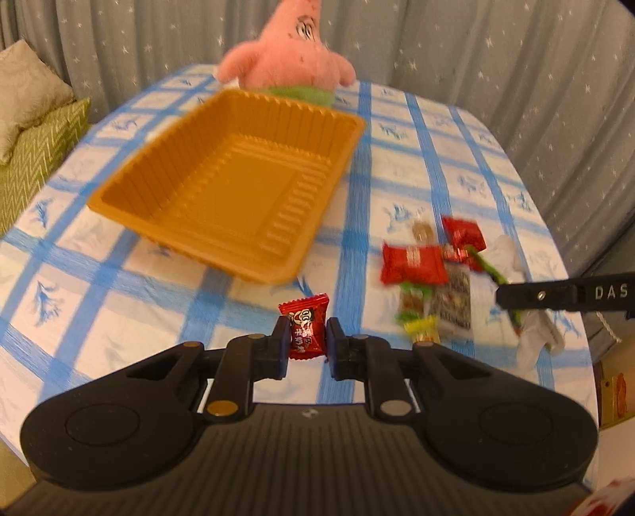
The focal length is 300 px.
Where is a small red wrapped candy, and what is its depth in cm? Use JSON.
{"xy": [304, 328], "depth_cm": 14.8}
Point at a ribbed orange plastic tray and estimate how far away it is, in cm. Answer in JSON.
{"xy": [234, 187], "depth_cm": 34.1}
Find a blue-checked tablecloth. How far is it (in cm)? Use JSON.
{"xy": [131, 278], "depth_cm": 24.8}
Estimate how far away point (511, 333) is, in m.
0.254
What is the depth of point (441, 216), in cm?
32.4
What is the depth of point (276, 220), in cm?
31.4
